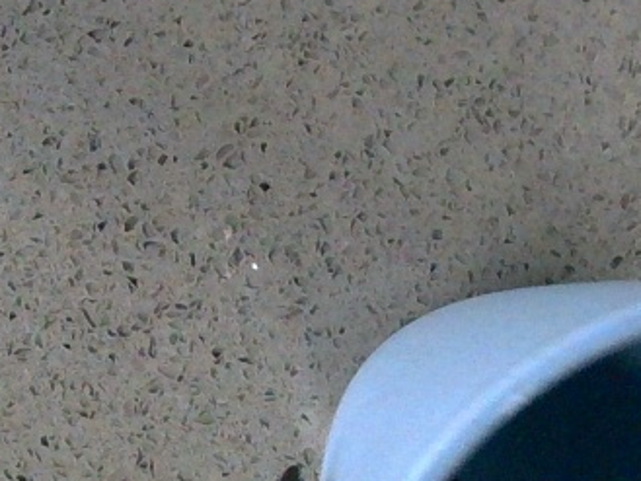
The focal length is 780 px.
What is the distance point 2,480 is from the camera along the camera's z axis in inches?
6.25

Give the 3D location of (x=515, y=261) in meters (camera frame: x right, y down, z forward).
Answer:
(0.042, 0.005, 0.172)

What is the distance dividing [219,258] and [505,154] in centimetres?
6.6

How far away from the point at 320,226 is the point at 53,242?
57 mm

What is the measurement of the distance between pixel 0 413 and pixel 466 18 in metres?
0.131

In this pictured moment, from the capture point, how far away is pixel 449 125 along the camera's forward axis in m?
0.173

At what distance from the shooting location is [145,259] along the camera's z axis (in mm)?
164

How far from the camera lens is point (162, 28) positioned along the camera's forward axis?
0.549 ft

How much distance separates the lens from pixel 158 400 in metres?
0.163

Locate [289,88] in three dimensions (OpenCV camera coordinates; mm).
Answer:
(-7, -32, 169)

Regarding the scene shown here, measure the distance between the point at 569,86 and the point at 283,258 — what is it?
0.073m

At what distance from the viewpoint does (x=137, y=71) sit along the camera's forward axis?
6.55 inches

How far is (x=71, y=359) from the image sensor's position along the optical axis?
0.161 m

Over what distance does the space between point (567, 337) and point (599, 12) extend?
13.0cm

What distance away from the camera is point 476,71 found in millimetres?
174

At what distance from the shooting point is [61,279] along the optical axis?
16.2 centimetres

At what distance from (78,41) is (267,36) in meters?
0.040

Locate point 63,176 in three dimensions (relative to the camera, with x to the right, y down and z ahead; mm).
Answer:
(-54, -13, 164)
